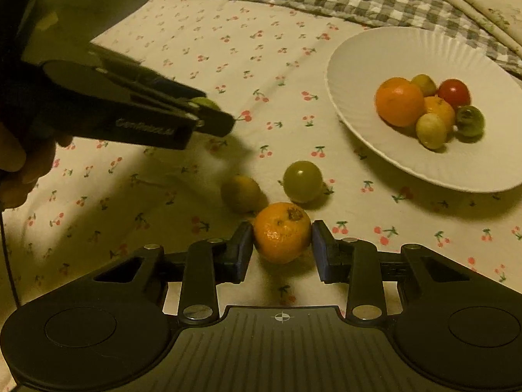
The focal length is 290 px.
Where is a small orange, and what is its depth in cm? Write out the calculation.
Position in the image: (281, 228)
Opposite edges: (281, 202), (283, 263)
Apparent size = √((283 − 281)² + (263 − 202)²) = 61 px
Real size ≈ 2.9 cm
Distance from the camera = focal length × real size ÷ apparent size = 290 × 2.9 ÷ 61 = 13.8 cm
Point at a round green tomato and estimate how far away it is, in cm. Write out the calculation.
Position in the image: (302, 180)
Opposite edges: (302, 161), (302, 203)
Apparent size = 203 − 161 = 42 px
Real size ≈ 2.8 cm
Distance from the camera = focal length × real size ÷ apparent size = 290 × 2.8 ÷ 42 = 19.3 cm
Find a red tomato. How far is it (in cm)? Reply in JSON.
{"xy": [453, 90], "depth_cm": 22.3}
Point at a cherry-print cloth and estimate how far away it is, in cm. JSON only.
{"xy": [109, 199], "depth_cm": 20.9}
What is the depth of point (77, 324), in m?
0.043
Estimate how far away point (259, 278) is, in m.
0.169
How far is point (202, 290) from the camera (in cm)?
6.6
